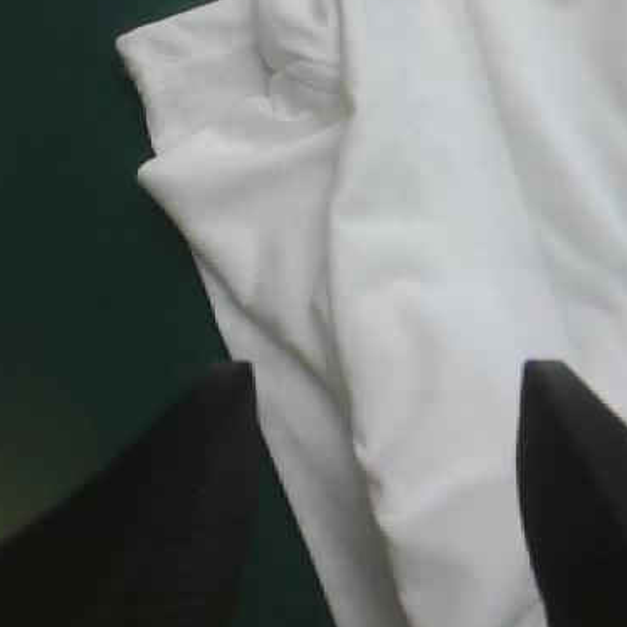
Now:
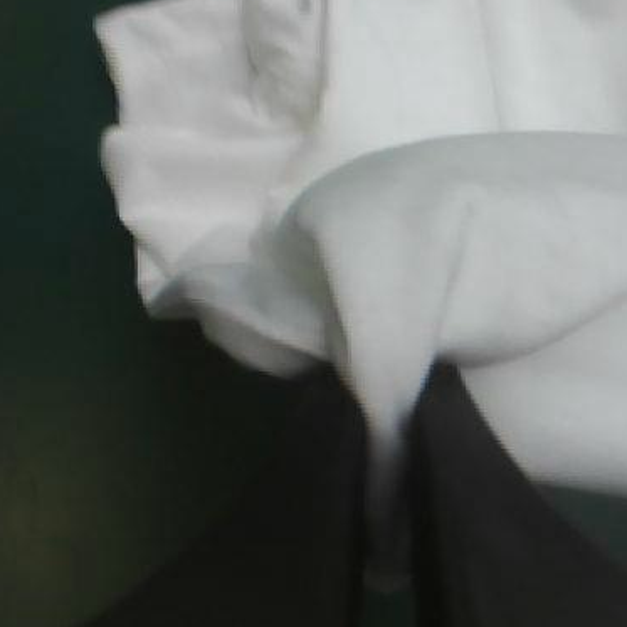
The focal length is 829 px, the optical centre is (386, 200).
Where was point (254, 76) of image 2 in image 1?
[269, 75]
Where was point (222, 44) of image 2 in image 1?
[236, 49]
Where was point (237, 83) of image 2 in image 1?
[254, 82]
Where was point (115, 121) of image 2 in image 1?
[142, 128]
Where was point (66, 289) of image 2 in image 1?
[113, 285]
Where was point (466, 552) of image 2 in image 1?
on the gripper
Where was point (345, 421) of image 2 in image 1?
on the gripper
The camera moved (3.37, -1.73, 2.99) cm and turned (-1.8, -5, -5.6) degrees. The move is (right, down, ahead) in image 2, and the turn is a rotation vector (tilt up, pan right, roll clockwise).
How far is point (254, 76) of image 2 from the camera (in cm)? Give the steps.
Match in image 1: (269, 75)
Lens distortion: small
Without the rotation = (269, 75) rotated by (1.8, 5, 5.6) degrees = (355, 42)
Disparity in x = 355 - 254 = 101 px
Pixels from centre = 355 - 386 = -31 px
Depth = (focal length · move right - pixels from centre · move ahead) / disparity = (829 · 3.37 - (-31) · 2.99) / 101 = (2793.73 - (-92.69)) / 101 = 2886.42 / 101 = 28.6 cm
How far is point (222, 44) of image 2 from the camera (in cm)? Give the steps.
Match in image 1: (236, 49)
Lens distortion: small
Without the rotation = (236, 49) rotated by (1.8, 5, 5.6) degrees = (325, 13)
Disparity in x = 325 - 222 = 103 px
Pixels from centre = 325 - 386 = -61 px
Depth = (focal length · move right - pixels from centre · move ahead) / disparity = (829 · 3.37 - (-61) · 2.99) / 103 = (2793.73 - (-182.39)) / 103 = 2976.12 / 103 = 28.9 cm
